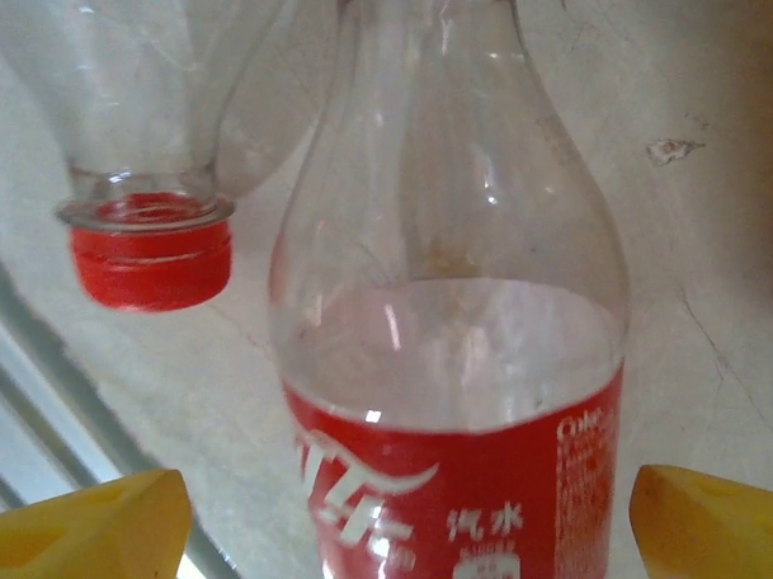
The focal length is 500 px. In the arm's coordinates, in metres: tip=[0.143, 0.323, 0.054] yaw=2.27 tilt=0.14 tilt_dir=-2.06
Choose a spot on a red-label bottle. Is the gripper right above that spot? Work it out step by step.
Red-label bottle: at (457, 420)
Where the gripper would land: (408, 494)
Offset right in the picture ~ 0.008 m
Offset up in the picture ~ 0.028 m
Picture right, in the arm's axes = (cos(yaw), sin(yaw)) = (cos(2.27), sin(2.27)) = (-0.644, 0.765)
Picture up, in the arm's axes = (-sin(yaw), cos(yaw)) = (-0.765, -0.644)
Move = offset right * picture right + offset up * picture up = 0.008 * (-0.644, 0.765) + 0.028 * (-0.765, -0.644) = (-0.027, -0.012) m
New position = tip + move = (0.143, 0.323) + (-0.027, -0.012) = (0.116, 0.311) m
Length of the move = sqrt((-0.027)**2 + (-0.012)**2) = 0.030 m
Lined up (within 0.02 m)? 0.030 >= 0.02, so no
